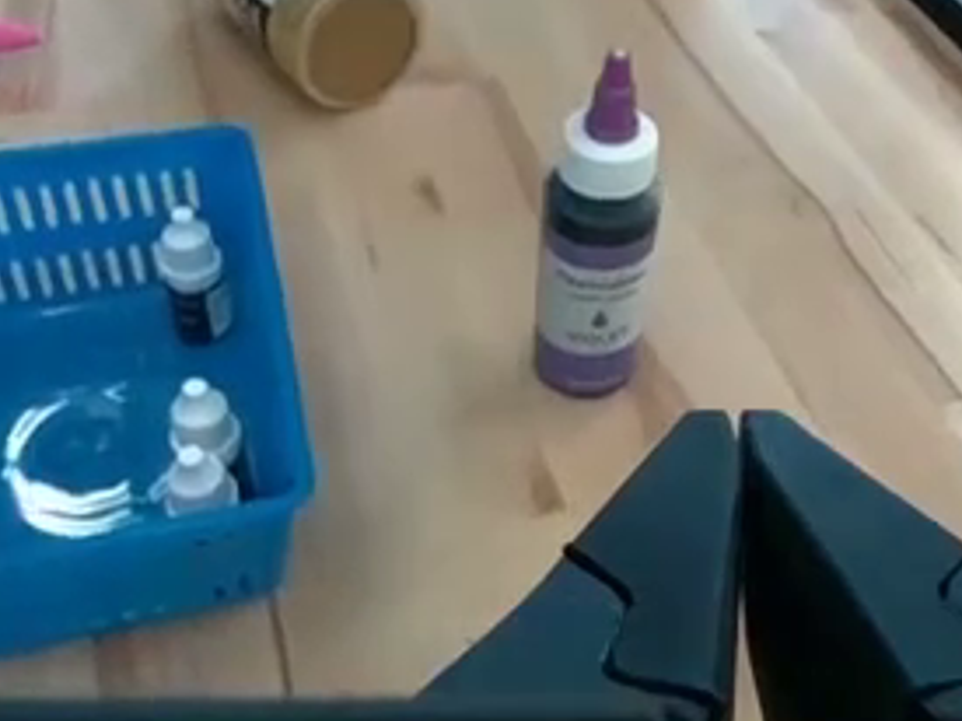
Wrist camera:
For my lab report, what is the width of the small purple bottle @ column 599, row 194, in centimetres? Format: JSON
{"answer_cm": 3.2}
